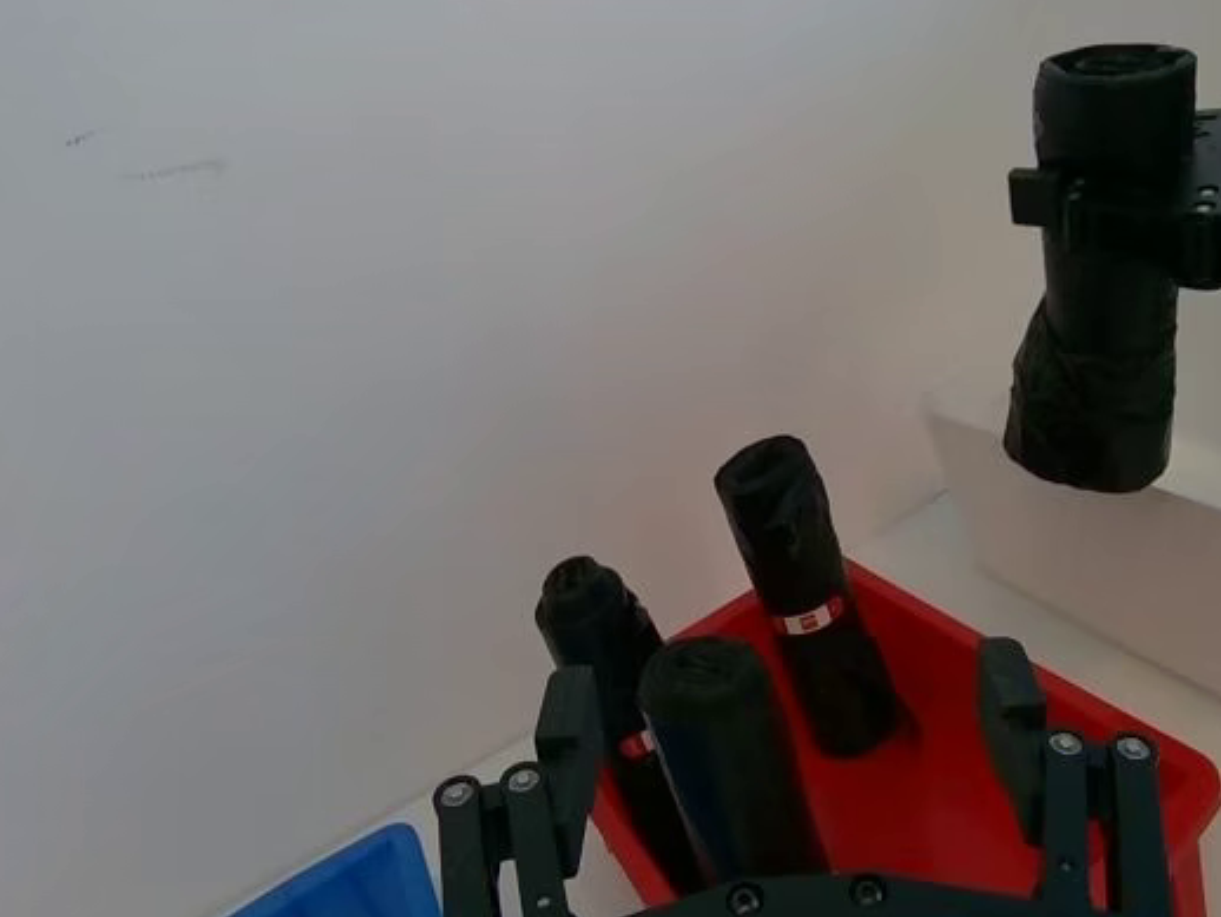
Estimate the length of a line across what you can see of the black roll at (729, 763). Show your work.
Real size ≈ 3.9 cm
Edges: (672, 784), (791, 741)
Apparent size = sqrt((791 - 672)^2 + (784 - 741)^2) = 127 px
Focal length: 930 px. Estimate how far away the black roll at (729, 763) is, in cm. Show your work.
Distance = focal length * real size / apparent size = 930 * 3.9 / 127 = 28.6 cm
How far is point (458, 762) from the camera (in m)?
0.523
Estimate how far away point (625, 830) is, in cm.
35.9
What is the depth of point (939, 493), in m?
0.661
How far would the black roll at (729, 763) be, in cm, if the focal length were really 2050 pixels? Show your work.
Distance = focal length * real size / apparent size = 2050 * 3.9 / 127 = 63.0 cm
